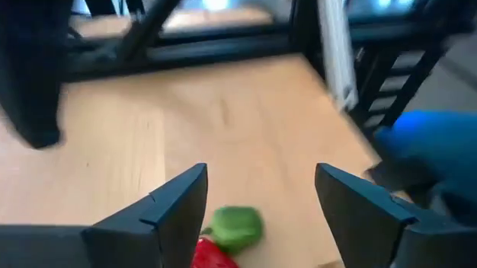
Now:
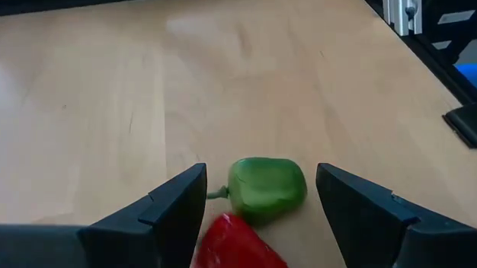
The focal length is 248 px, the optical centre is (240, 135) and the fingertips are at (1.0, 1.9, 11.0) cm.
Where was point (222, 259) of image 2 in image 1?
out of view
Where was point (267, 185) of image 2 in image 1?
[236, 224]
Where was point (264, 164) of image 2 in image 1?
[234, 211]
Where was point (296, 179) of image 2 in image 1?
[256, 220]
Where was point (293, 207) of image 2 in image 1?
[253, 242]
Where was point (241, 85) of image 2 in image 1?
[222, 148]
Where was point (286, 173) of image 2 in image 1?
[249, 216]
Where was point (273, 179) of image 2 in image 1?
[241, 220]
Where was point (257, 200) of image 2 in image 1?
[230, 236]
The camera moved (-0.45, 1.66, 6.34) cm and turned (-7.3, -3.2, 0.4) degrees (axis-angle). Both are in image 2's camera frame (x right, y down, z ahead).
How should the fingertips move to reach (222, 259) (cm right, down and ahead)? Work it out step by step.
Match in image 1: out of view, so can't triangulate
Depth ≈ 9.5 cm
Right of the camera = (x - centre x) * depth / focal length = (222 - 240) * 9.5 / 248 = -0.7 cm
Down from the camera = (y - centre y) * depth / focal length = (259 - 135) * 9.5 / 248 = 4.8 cm
Offset = (right, down, depth) - fingertips = (-0.7, 4.8, 9.5) - (1.0, 1.9, 11.0) = (-1.7, 2.9, -1.5) cm
If I closed now, would that point be between the fingertips? no
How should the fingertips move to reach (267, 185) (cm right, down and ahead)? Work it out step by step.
Match in image 1: (236, 224)
Lens distortion: small
Without the rotation = (236, 224) rotated by (7.3, 3.2, -0.4) degrees = (250, 190)
Disparity in x = 250 - 267 = -17 px
Pixels from centre = 250 - 240 = 10 px
Depth = (focal length * move right - pixels from centre * move ahead) / disparity = (248 * (-0.45) - 10 * 6.34) / (-17) = (-111.6 - 63.4) / (-17) = -175 / (-17) = 10.3 cm
Right of the camera = (x - centre x) * depth / focal length = (267 - 240) * 10.3 / 248 = 1.1 cm
Down from the camera = (y - centre y) * depth / focal length = (185 - 135) * 10.3 / 248 = 2.1 cm
Offset = (right, down, depth) - fingertips = (1.1, 2.1, 10.3) - (1.0, 1.9, 11.0) = (0.1, 0.2, -0.7) cm
If I closed now, would that point be between the fingertips? yes
